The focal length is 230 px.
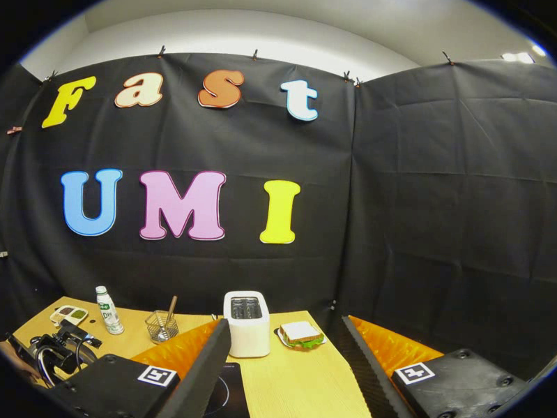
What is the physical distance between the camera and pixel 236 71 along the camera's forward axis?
1.000 metres

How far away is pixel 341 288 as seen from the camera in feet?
3.484

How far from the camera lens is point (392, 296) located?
0.804 metres

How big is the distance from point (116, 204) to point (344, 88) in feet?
4.827

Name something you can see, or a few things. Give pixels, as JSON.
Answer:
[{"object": "table", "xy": [298, 397]}]

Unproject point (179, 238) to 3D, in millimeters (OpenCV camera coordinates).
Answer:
(-426, 138, 885)

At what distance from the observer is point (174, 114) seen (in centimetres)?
87.9

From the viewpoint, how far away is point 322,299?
1064 millimetres

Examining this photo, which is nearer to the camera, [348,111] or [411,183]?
[411,183]

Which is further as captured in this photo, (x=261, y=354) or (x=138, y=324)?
(x=138, y=324)

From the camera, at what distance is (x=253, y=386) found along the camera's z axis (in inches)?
14.77

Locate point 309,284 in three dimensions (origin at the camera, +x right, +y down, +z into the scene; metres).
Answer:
(0.156, 0.424, 1.045)

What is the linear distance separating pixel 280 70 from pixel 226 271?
127.8 cm

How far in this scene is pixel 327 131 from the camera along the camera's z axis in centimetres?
112.0

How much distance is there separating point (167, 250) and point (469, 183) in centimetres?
126.3

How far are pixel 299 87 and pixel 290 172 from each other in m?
0.593

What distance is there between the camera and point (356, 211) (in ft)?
3.564

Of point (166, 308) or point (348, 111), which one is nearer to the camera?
point (166, 308)
